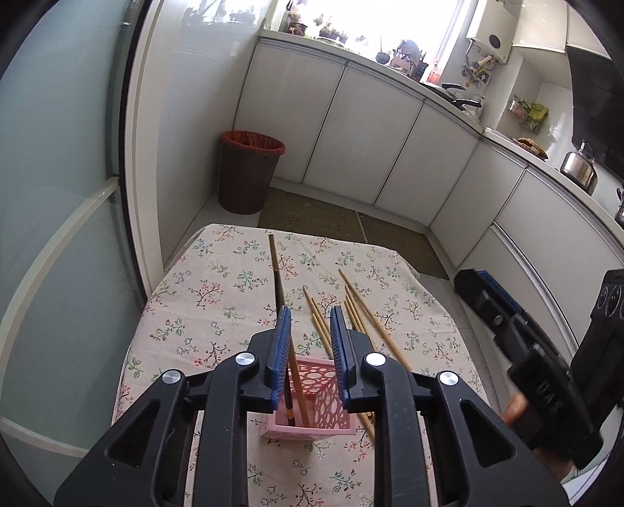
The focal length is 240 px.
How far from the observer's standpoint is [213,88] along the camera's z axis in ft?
1.875

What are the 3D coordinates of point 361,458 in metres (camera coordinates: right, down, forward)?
(0.064, 0.262, 0.223)

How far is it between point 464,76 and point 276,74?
1.404 meters

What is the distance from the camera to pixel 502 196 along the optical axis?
32.15 inches

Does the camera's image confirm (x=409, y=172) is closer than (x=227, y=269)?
No

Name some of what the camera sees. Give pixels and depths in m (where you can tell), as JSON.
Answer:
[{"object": "pink perforated basket", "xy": [324, 394], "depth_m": 0.246}, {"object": "frosted glass door", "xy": [59, 195]}, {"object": "red liner", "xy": [254, 141]}, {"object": "floral tablecloth", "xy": [211, 289], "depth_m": 0.358}]

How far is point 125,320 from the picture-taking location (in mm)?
266

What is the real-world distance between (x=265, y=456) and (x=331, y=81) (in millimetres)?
1184

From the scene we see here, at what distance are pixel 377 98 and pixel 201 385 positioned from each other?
3.807 ft

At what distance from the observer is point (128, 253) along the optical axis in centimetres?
24.9

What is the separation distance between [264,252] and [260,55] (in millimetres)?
915

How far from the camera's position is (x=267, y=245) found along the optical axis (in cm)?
46.8

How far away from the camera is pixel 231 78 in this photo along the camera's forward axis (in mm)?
668

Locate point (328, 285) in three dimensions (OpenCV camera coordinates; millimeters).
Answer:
(30, 54, 444)

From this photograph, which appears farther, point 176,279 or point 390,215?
point 390,215

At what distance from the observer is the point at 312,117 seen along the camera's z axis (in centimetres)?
95.3

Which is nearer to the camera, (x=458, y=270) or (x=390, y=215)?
(x=458, y=270)

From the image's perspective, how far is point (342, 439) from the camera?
24.1cm
